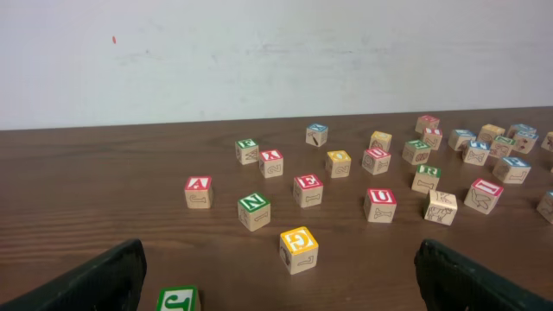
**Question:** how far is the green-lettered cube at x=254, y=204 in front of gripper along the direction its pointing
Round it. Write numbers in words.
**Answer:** twenty centimetres

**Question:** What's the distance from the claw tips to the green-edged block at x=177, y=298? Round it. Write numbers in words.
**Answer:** eighteen centimetres

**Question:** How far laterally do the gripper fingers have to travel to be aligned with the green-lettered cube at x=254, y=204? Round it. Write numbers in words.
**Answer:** left three centimetres

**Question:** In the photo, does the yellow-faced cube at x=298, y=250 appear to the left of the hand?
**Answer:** no

